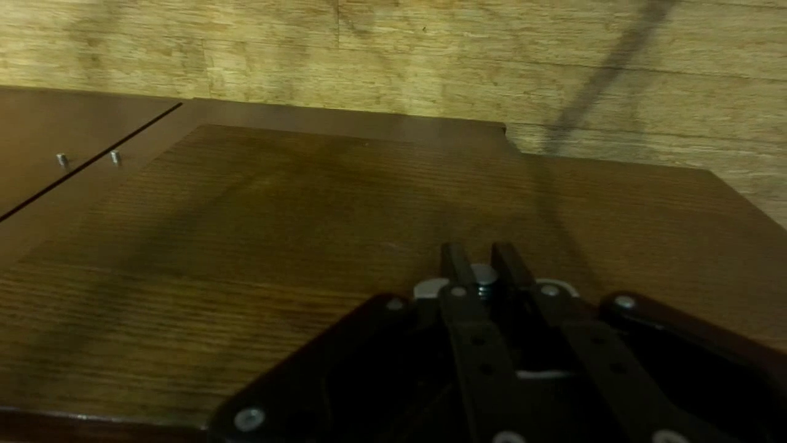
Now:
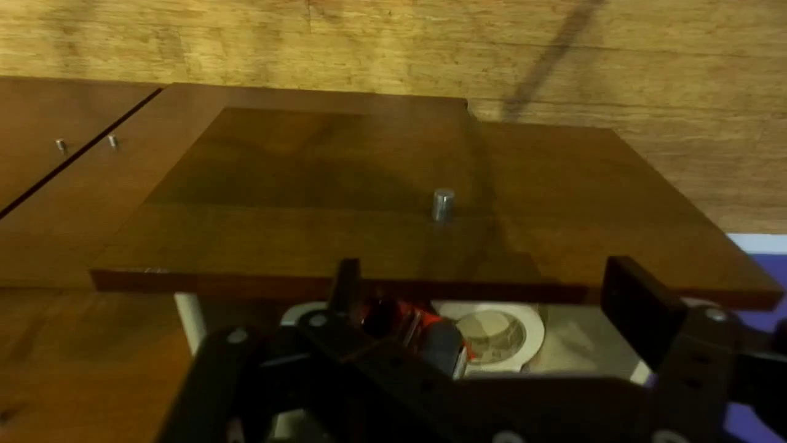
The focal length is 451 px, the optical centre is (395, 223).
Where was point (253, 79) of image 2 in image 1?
[276, 96]
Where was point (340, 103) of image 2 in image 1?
[366, 123]
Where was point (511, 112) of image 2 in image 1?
[553, 140]
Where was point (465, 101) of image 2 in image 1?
[503, 125]
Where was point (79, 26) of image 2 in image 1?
[103, 37]
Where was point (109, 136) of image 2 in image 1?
[112, 153]
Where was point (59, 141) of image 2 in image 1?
[60, 156]
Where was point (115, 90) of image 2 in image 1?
[134, 104]
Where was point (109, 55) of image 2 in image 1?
[131, 68]
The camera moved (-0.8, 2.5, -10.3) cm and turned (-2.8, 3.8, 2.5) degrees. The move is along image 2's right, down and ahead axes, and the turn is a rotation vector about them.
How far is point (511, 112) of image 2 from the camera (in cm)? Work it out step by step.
In image 1: (553, 140)
Lens distortion: small
Without the rotation = (553, 140) rotated by (2.8, -3.8, -2.5) degrees = (517, 113)
Parallax in x = 517 - 511 = 6 px, too small to triangulate
Depth ~ 123.3 cm
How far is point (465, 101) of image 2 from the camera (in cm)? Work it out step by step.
In image 1: (503, 125)
Lens distortion: small
Without the rotation = (503, 125) rotated by (2.8, -3.8, -2.5) degrees = (468, 99)
Parallax in x = 468 - 465 = 3 px, too small to triangulate
Depth ~ 118.5 cm
